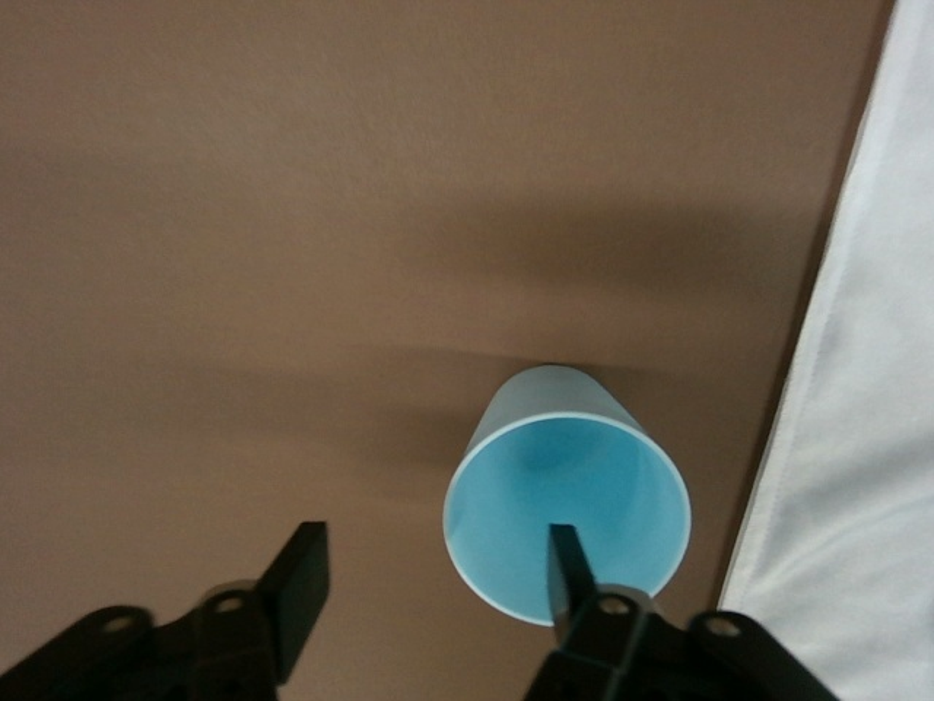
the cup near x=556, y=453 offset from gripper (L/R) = 4.9cm to the right
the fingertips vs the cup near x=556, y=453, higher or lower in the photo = lower
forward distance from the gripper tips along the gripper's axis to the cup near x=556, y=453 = 9.3cm
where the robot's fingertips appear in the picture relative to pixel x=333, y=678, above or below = above
